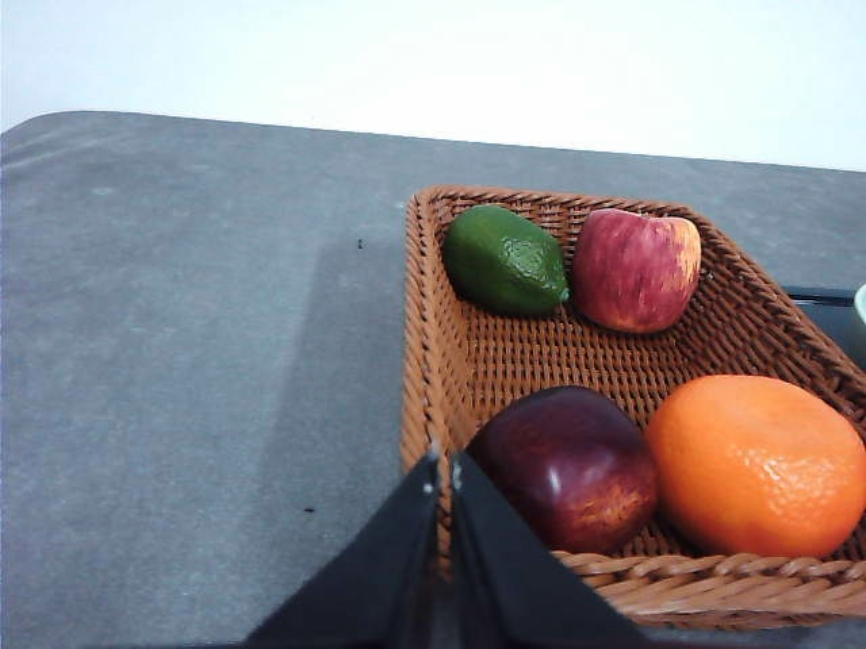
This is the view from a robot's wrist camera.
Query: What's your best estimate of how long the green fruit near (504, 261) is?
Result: approximately 8.4 centimetres
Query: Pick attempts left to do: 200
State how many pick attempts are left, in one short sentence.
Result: There are 200 pick attempts left.
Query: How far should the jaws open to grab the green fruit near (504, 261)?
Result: approximately 5.8 centimetres
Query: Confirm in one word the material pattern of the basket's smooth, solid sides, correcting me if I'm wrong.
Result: Woven
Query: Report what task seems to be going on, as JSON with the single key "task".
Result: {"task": "moving fruit into or out of a basket"}
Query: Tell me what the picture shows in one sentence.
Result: A gripper is near a brown woven basket holding a green fruit, a red and yellow apple, a dark red fruit and an orange one, on a grey surface.
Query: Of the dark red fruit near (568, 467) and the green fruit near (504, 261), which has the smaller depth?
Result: the dark red fruit
